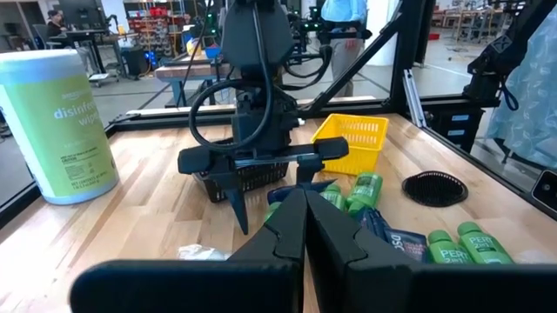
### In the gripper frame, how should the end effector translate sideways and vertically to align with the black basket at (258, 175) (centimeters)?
Shift 4.5 cm left and 11.7 cm down.

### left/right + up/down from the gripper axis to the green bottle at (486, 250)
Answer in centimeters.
Shift 19.4 cm right and 12.5 cm down.

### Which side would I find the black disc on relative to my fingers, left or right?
Looks like right.

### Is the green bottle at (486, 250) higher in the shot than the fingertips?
No.

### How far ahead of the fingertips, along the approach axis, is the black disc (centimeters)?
About 28.1 cm.

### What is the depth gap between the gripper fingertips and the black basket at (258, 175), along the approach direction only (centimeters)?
The black basket at (258, 175) is 30.4 cm ahead.

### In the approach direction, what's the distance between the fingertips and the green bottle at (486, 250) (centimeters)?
The green bottle at (486, 250) is 13.4 cm ahead.

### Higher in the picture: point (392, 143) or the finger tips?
Point (392, 143) is higher in the picture.

